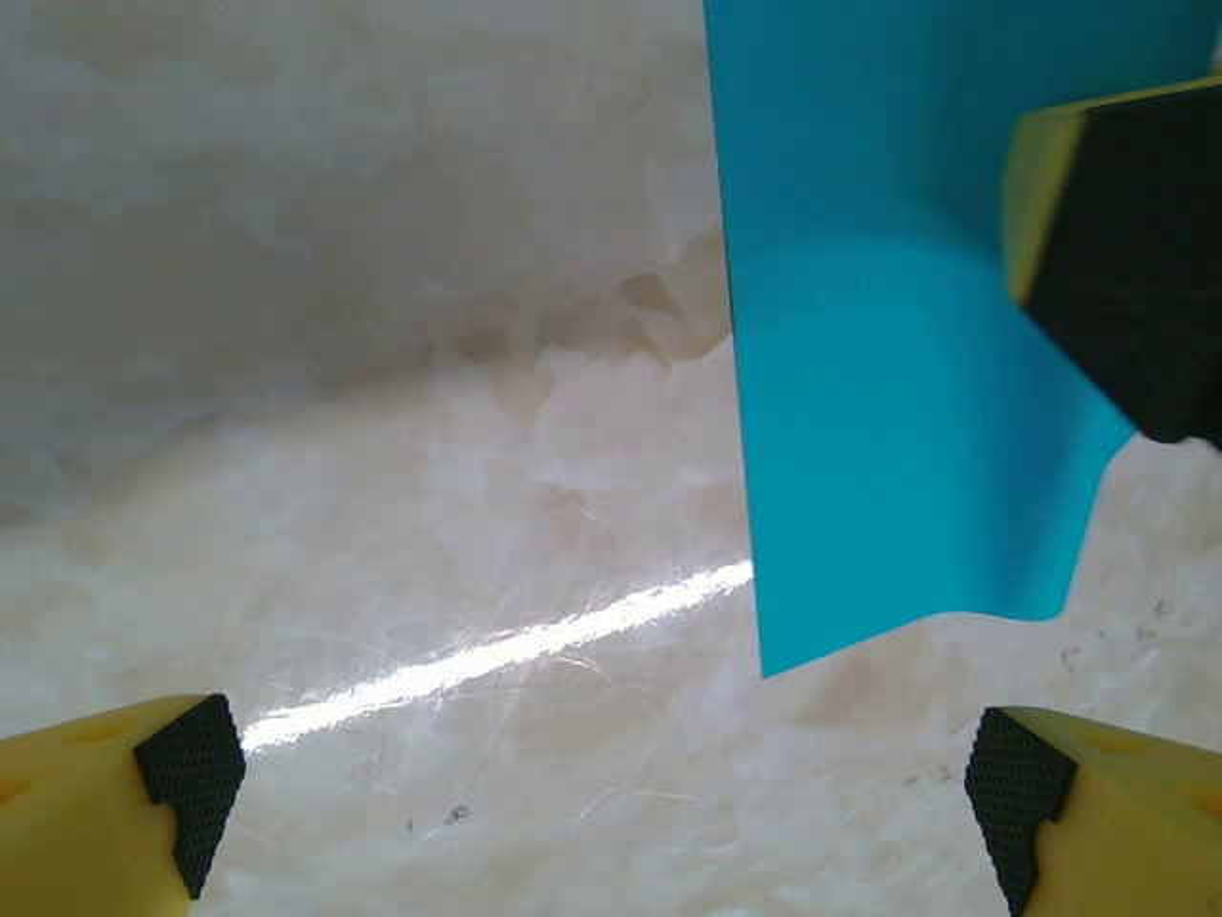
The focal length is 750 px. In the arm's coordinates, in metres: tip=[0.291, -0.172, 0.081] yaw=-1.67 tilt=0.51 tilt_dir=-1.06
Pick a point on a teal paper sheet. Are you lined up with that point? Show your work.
Teal paper sheet: at (930, 447)
Spot straight below the gripper: (464, 576)
Offset right in the picture ≈ 0.126 m
Offset up in the picture ≈ 0.021 m
Picture right, in the arm's axes = (cos(yaw), sin(yaw)) = (cos(-1.67), sin(-1.67)) = (-0.099, -0.995)
Picture up, in the arm's axes = (-sin(yaw), cos(yaw)) = (0.995, -0.099)
Move = offset right × picture right + offset up × picture up = 0.126 × (-0.099, -0.995) + 0.021 × (0.995, -0.099) = (0.008, -0.127) m
New position = tip + move = (0.291, -0.172) + (0.008, -0.127) = (0.299, -0.299) m
Distance to move = √(0.008² + (-0.127)²) = 0.127 m
Lined up (within 0.02 m)? 0.127 ≥ 0.02, so no
